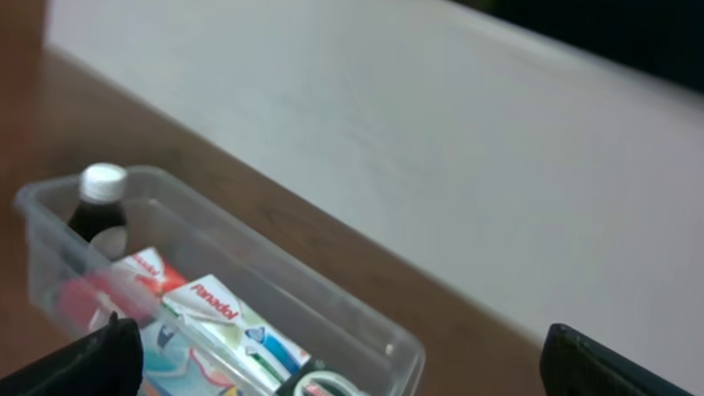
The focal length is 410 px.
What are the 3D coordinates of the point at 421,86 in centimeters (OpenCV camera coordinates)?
(9.9, -16.0, 59.0)

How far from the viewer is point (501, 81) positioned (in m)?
0.546

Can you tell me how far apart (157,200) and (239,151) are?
0.371m

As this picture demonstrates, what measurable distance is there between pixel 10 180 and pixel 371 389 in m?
0.479

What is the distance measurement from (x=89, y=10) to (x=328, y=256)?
76.3 centimetres

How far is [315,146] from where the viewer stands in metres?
0.682

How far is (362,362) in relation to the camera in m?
0.352

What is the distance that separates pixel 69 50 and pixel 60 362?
1.094 metres

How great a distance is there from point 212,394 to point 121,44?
80.6cm

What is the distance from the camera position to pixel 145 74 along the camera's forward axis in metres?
0.817

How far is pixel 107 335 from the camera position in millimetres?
81

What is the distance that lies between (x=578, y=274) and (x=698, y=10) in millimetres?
334

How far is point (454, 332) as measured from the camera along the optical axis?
53.9cm

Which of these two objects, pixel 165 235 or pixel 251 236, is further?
pixel 165 235

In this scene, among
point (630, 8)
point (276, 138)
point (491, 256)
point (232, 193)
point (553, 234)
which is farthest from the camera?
point (276, 138)

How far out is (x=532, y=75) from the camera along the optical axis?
53.0cm

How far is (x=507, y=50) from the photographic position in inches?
21.14

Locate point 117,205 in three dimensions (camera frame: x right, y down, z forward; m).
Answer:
(-0.202, 0.006, 0.341)

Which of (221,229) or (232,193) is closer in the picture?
(221,229)

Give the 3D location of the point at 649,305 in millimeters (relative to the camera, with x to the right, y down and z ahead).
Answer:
(388, 140, 531)

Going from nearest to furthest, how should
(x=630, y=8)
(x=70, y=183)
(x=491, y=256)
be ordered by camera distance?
(x=70, y=183) → (x=630, y=8) → (x=491, y=256)

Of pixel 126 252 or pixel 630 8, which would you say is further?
pixel 630 8

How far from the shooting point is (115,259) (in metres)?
0.353
